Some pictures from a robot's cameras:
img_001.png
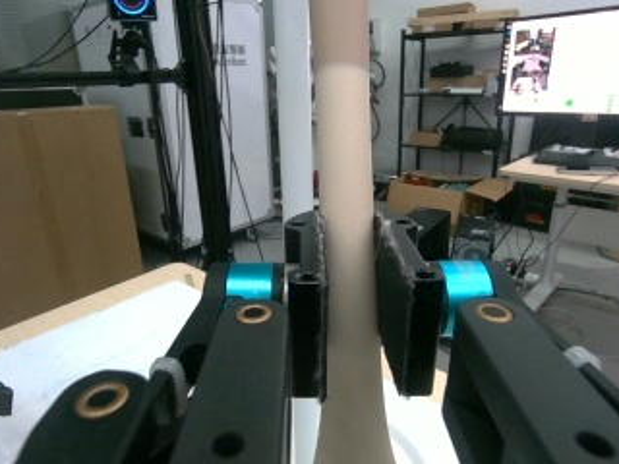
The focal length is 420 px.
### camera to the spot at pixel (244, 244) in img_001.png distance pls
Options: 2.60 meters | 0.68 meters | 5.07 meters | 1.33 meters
2.60 meters

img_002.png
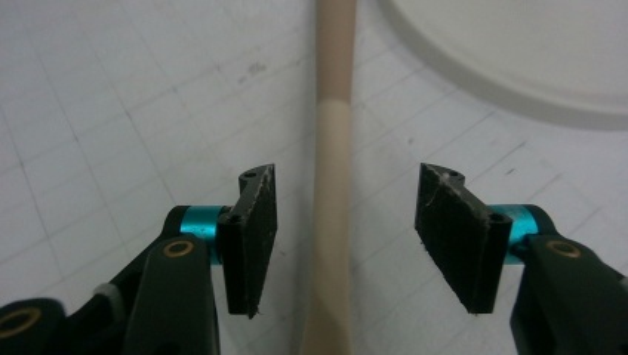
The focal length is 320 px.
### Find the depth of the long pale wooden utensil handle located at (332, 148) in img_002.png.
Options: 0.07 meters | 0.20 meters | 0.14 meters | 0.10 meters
0.14 meters

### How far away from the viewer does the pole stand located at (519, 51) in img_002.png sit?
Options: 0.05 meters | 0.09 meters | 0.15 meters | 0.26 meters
0.15 meters

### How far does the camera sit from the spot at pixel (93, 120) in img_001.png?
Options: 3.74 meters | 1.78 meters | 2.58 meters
1.78 meters

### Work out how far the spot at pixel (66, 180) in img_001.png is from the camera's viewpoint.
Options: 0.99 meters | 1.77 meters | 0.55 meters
1.77 meters

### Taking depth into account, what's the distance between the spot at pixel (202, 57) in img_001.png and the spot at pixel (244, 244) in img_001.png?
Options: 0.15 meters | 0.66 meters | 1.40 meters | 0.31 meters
1.40 meters

